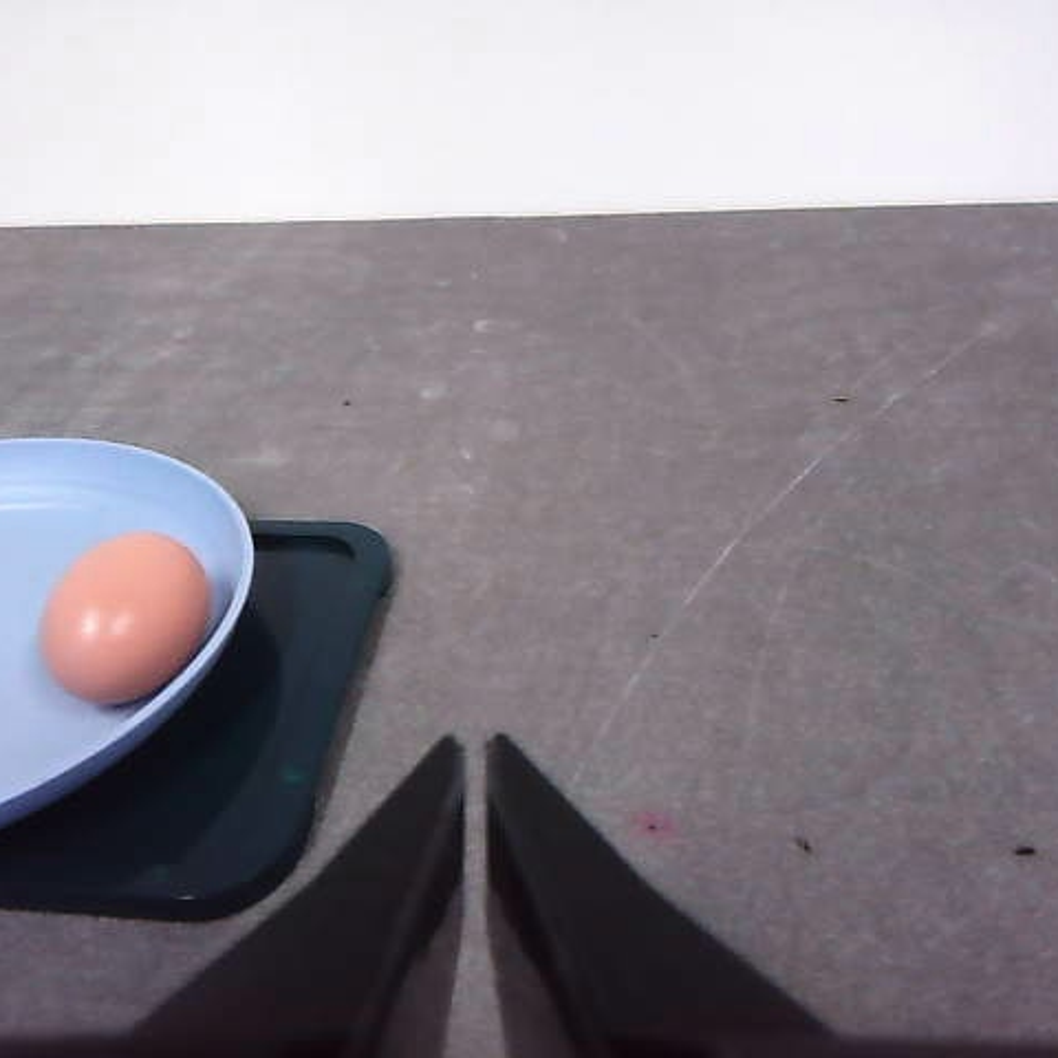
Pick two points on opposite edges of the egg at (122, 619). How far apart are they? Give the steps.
Physical size ≈ 5.1 cm
Edge pixels: (60, 683), (190, 552)
Size in the image = √((190 - 60)² + (683 - 552)²) = 185 px
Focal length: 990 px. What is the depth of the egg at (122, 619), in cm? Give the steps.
Distance from the camera = focal length × physical size / size in the image = 990 × 5.1 / 185 = 27.3 cm
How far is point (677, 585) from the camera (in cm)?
34.2
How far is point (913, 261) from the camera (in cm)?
58.9
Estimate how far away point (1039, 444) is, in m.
0.41
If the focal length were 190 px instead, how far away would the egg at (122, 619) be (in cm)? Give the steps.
Distance from the camera = focal length × physical size / size in the image = 190 × 5.1 / 185 = 5.2 cm
